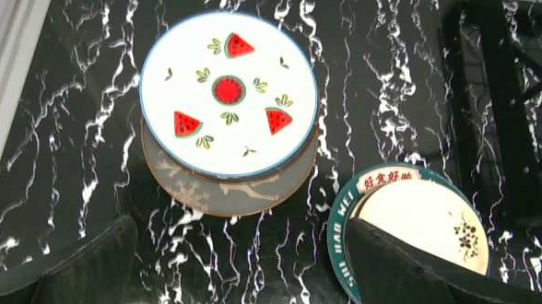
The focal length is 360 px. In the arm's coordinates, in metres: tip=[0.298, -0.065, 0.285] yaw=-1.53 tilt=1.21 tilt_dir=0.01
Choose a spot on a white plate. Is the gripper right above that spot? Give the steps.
White plate: at (225, 99)
Spot straight below the gripper: (220, 279)
Gap right in the picture ≈ -0.004 m
Gap up in the picture ≈ 0.200 m
Picture right, in the arm's axes = (cos(yaw), sin(yaw)) = (cos(-1.53), sin(-1.53)) = (0.041, -0.999)
Picture up, in the arm's axes = (-sin(yaw), cos(yaw)) = (0.999, 0.041)
Move = gap right × picture right + gap up × picture up = -0.004 × (0.041, -0.999) + 0.200 × (0.999, 0.041) = (0.200, 0.012) m
Goal = tip + move = (0.298, -0.065) + (0.200, 0.012) = (0.498, -0.053) m
Distance to move = √(0.200² + 0.012²) = 0.200 m
Lined up (within 0.02 m)? 0.200 ≥ 0.02, so no
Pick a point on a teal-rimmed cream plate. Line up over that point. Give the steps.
Teal-rimmed cream plate: at (360, 198)
Spot straight below the gripper: (220, 279)
Gap right in the picture ≈ 0.169 m
Gap up in the picture ≈ 0.098 m
Picture right, in the arm's axes = (cos(yaw), sin(yaw)) = (cos(-1.53), sin(-1.53)) = (0.041, -0.999)
Picture up, in the arm's axes = (-sin(yaw), cos(yaw)) = (0.999, 0.041)
Move = gap right × picture right + gap up × picture up = 0.169 × (0.041, -0.999) + 0.098 × (0.999, 0.041) = (0.105, -0.165) m
Goal = tip + move = (0.298, -0.065) + (0.105, -0.165) = (0.403, -0.230) m
Distance to move = √(0.105² + (-0.165)²) = 0.196 m
Lined up before moving (within 0.02 m)? 0.196 ≥ 0.02, so no
